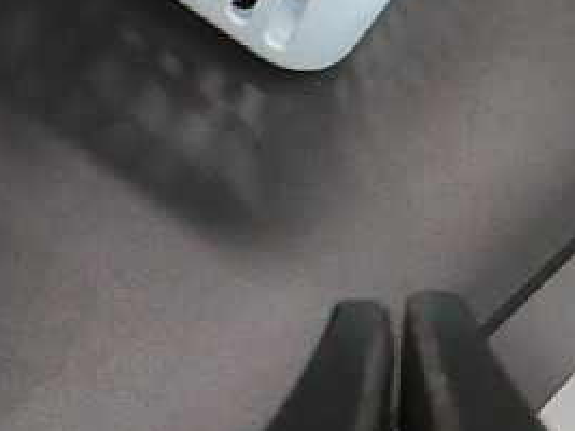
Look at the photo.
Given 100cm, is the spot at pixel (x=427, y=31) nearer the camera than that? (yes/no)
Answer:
Yes.
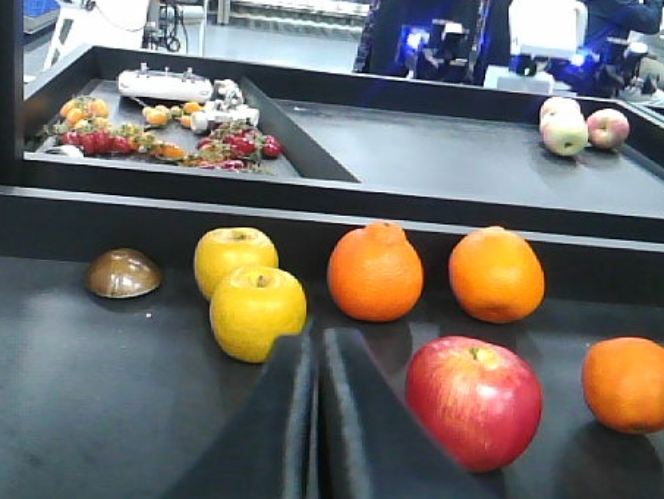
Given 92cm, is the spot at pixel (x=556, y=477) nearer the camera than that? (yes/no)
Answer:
Yes.
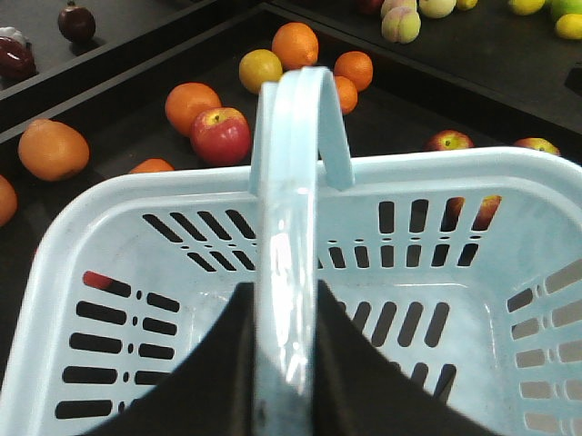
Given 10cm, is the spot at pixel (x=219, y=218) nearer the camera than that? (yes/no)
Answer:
No.
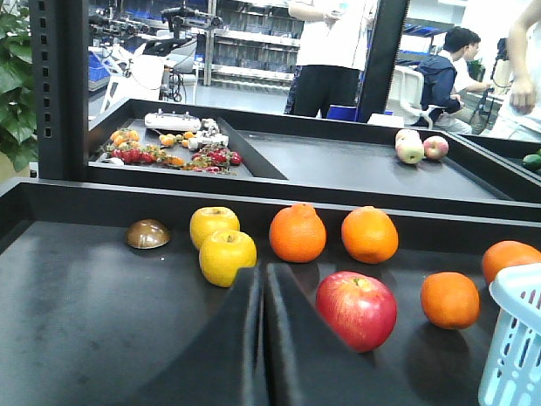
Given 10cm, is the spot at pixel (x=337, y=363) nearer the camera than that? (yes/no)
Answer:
Yes.
